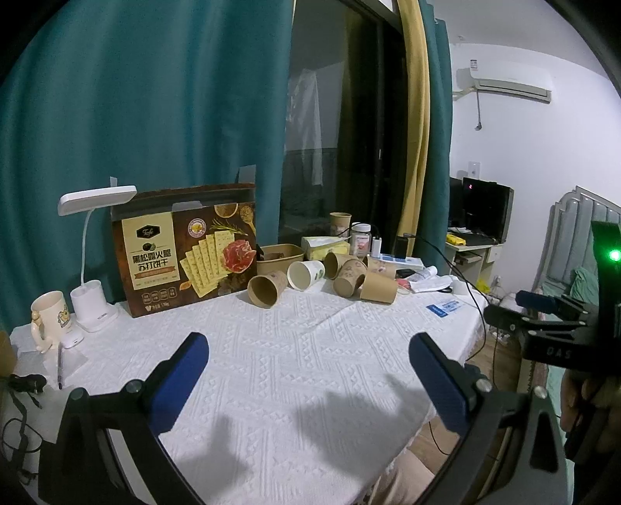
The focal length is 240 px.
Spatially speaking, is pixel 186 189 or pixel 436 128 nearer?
pixel 186 189

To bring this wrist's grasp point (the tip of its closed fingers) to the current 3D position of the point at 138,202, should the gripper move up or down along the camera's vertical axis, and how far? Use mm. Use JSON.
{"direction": "up", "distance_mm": 156}

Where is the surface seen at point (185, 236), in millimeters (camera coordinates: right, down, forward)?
(-257, -60, 454)

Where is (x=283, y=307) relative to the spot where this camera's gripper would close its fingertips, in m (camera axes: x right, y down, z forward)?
(-0.055, 0.058, 0.393)

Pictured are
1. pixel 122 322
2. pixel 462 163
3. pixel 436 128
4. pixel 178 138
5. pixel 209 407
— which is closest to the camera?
pixel 209 407

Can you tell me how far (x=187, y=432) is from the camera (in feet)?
0.70

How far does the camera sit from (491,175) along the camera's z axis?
1516 millimetres

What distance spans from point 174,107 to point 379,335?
69.7 cm

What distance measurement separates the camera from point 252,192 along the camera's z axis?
0.53 metres

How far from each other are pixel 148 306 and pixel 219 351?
216mm

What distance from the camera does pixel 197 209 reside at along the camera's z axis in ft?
1.49

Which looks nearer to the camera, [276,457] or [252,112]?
[276,457]

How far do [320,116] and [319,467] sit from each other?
5.518ft

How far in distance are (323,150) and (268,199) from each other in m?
0.97

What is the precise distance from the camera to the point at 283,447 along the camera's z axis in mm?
219

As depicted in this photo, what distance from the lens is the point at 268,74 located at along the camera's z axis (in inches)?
18.61

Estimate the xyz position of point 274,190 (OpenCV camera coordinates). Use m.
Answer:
(-0.094, -0.211, 0.649)

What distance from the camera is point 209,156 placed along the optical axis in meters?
0.56

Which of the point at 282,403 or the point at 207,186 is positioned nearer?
the point at 282,403

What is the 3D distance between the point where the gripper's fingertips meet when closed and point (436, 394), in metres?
0.08

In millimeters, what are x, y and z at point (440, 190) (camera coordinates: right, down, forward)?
(670, -379, 1033)

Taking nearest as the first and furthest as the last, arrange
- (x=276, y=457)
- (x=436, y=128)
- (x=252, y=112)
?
(x=276, y=457) → (x=252, y=112) → (x=436, y=128)

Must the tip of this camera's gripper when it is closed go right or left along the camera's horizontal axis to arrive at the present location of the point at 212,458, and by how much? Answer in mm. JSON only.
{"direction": "left", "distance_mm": 108}

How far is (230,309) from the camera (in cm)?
50.1

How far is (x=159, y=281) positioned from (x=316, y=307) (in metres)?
0.35

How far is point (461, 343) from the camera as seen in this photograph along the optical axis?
0.39 m

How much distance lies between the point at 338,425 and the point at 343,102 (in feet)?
5.15
